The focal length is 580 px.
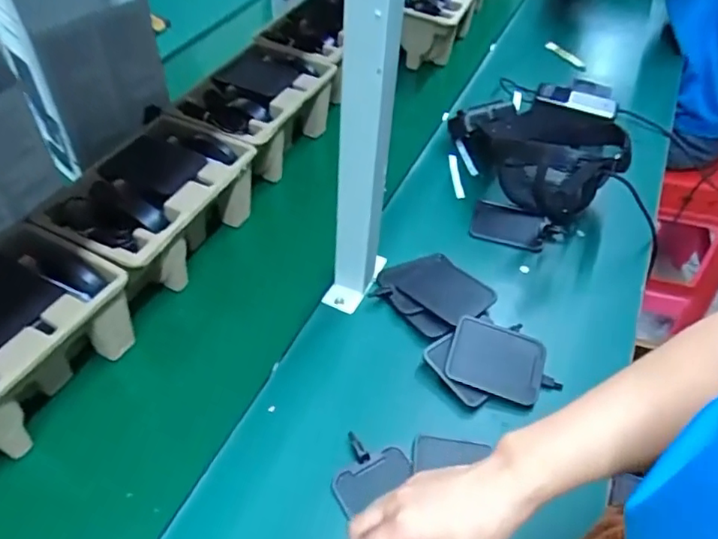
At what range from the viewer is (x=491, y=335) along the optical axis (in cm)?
63.9

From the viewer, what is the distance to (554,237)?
0.783 m

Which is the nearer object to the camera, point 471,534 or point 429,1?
point 471,534

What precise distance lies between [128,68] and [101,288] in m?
0.311

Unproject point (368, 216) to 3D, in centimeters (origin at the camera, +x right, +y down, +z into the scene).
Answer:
(1.1, -5.7, 61.9)

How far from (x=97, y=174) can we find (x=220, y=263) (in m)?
0.192

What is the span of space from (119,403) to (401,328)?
31.3cm

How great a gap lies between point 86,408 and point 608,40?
1270 millimetres

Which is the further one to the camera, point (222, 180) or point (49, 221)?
point (222, 180)

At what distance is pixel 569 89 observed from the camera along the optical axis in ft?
3.168

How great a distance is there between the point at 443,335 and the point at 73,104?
0.515 m

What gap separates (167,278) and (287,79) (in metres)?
0.334

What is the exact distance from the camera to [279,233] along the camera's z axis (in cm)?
84.4

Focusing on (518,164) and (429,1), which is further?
(429,1)

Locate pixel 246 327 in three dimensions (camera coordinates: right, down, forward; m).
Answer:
(-0.146, 0.076, 0.750)

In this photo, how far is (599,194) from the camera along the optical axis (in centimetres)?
82.6

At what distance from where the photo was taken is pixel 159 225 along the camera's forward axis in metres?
0.643

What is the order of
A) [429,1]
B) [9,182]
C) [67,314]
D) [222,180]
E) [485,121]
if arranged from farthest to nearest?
[429,1]
[485,121]
[222,180]
[9,182]
[67,314]

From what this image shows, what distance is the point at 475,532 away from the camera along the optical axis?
35.8cm

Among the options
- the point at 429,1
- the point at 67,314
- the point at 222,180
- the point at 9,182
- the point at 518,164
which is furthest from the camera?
the point at 429,1

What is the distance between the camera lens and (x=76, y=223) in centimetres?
60.3

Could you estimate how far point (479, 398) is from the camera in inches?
23.65

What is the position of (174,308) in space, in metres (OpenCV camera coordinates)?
(-0.216, 0.046, 0.674)
